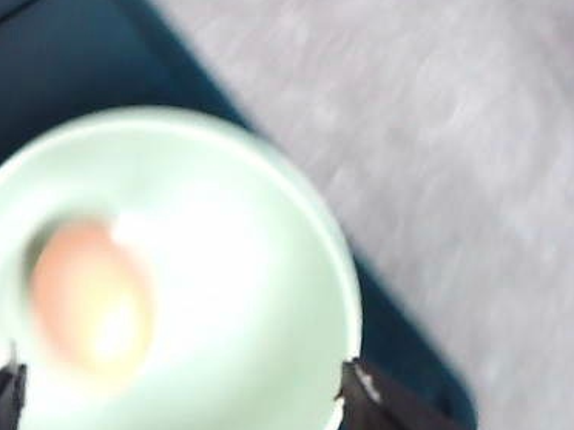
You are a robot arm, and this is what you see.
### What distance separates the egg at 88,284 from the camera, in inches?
10.5 in

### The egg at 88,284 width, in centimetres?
5.7 cm

